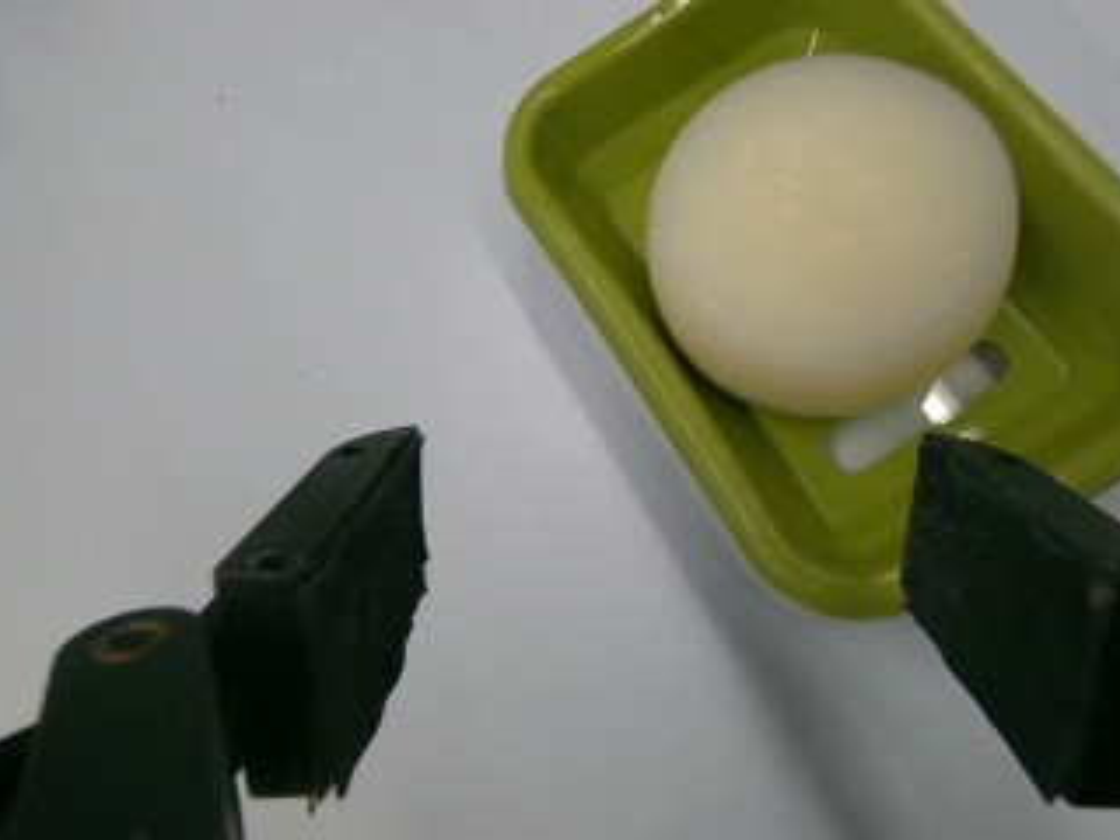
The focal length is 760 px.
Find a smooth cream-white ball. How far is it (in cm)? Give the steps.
Location: (834, 204)
Edge pixels: (649, 236), (1016, 236)
Size in the image = 1016 - 649 = 367 px
Physical size ≈ 6.2 cm
Depth = focal length · physical size / size in the image = 760 · 6.2 / 367 = 12.8 cm
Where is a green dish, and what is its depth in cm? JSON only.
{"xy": [1114, 334], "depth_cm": 14.3}
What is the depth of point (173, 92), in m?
0.233
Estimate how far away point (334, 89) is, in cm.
22.0
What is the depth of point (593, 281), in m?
0.149
